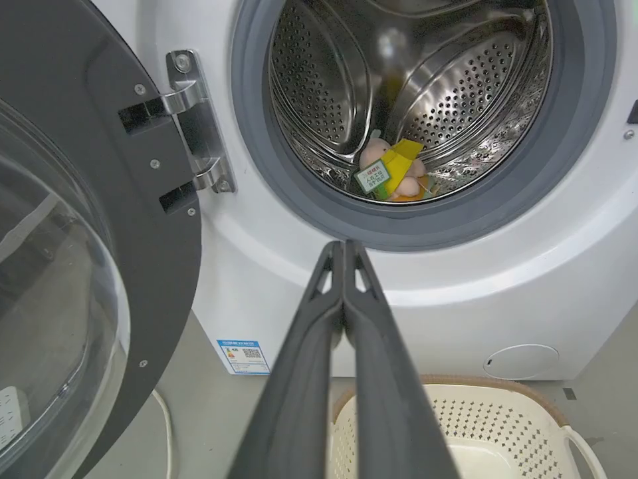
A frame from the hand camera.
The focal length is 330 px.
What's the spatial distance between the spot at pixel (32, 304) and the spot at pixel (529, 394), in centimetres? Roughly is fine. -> Roughly 53 cm.
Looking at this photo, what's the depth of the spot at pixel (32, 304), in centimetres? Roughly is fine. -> Roughly 27 cm.
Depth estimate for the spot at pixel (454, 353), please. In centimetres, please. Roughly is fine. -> Roughly 49 cm.
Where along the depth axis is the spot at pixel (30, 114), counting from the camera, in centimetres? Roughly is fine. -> Roughly 21 cm.
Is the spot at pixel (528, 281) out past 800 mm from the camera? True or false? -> False.
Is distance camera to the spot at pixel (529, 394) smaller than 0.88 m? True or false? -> True.
